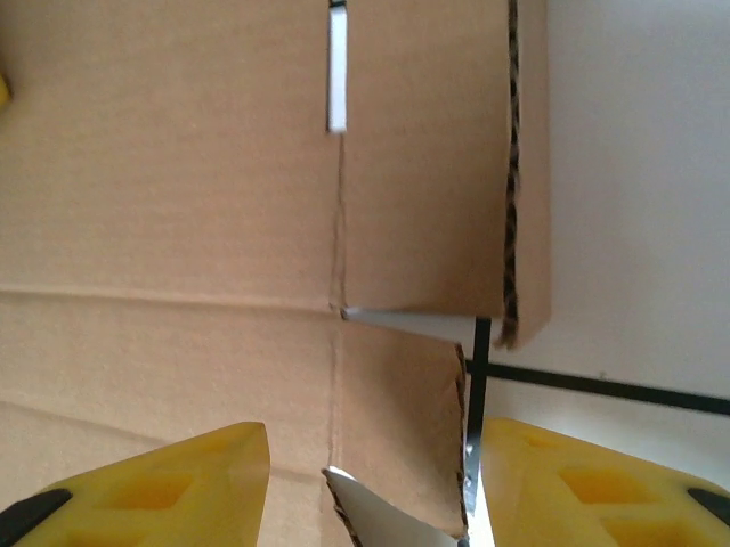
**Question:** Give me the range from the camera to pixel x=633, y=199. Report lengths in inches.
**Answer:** 4.0

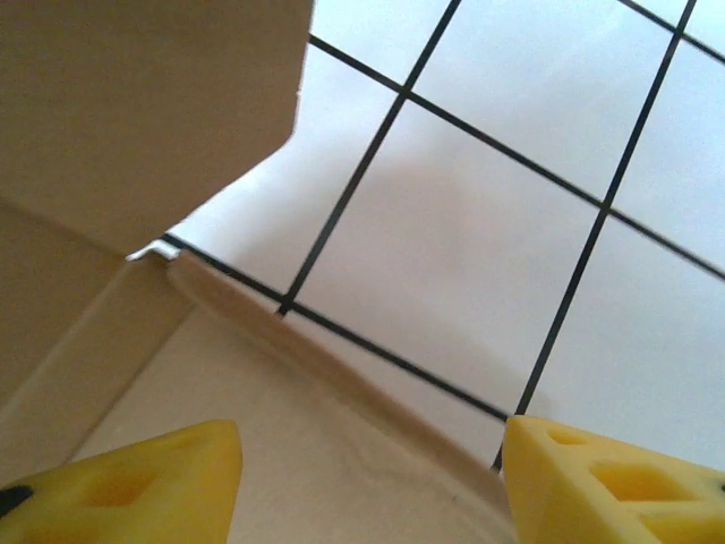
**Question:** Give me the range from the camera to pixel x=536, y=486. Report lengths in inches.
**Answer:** 3.0

